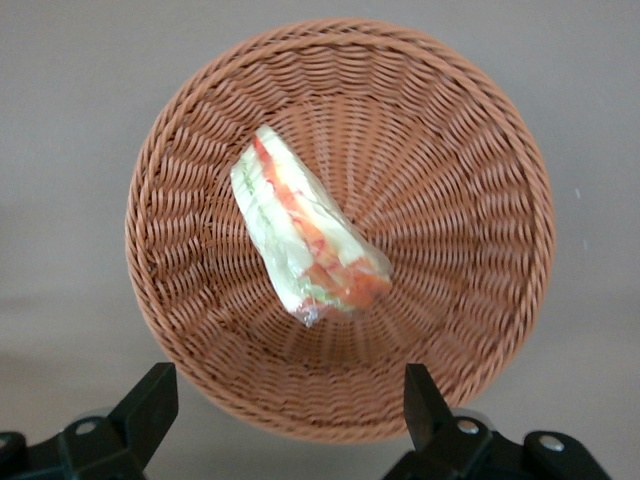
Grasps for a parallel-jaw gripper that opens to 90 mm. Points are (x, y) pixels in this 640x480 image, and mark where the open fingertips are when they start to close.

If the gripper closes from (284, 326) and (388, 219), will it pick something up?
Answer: Yes

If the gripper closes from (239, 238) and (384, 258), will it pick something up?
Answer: No

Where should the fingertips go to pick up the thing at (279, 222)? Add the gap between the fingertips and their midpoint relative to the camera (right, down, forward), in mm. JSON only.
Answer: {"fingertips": [[258, 300], [354, 186]], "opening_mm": 85, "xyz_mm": [-10, 0, 217]}

